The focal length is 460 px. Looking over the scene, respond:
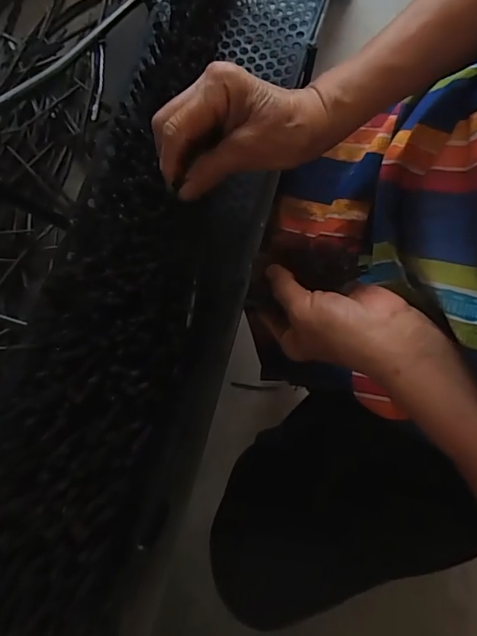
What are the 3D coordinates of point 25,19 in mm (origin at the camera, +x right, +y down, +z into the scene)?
(-237, -335, 478)

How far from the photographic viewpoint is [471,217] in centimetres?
28.5

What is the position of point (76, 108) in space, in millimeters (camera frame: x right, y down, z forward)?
(-169, -224, 464)

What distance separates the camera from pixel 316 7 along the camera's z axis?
0.378 metres

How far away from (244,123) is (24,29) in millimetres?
372

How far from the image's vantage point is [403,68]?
278 mm

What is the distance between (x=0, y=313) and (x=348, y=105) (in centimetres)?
37.5

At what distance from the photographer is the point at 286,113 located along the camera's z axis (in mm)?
272

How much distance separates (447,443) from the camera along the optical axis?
303 millimetres

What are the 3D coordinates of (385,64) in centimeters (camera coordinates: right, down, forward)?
(9.6, -16.6, 27.3)

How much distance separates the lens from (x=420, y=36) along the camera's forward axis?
0.874 feet

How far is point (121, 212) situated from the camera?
0.352m

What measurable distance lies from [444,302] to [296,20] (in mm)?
283

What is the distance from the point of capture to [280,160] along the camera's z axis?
29.0cm

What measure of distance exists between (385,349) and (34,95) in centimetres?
42.8

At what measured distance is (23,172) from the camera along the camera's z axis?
45.4cm

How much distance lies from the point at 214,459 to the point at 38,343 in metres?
0.813
